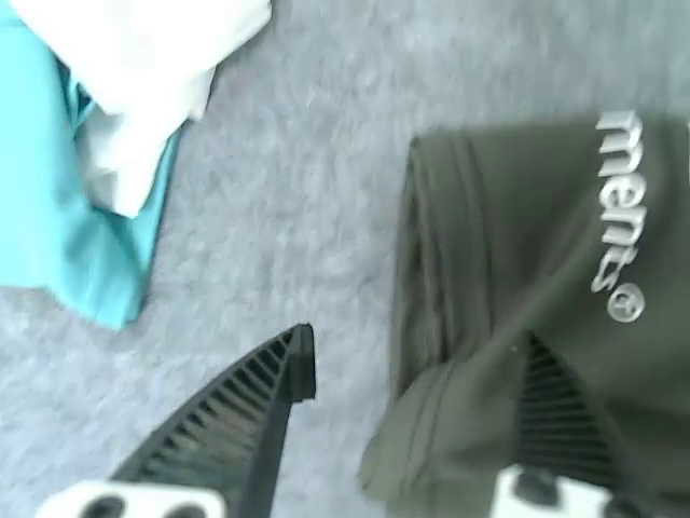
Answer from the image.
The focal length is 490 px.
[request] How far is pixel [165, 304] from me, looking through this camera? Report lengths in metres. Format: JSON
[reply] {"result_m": 0.206}
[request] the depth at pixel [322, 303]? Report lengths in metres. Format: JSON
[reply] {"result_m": 0.201}
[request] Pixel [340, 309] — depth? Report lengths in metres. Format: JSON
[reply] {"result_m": 0.200}
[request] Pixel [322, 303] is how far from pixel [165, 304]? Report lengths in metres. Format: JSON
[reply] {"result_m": 0.067}
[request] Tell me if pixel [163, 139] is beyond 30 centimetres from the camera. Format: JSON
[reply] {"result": false}
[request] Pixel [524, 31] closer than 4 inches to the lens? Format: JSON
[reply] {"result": false}
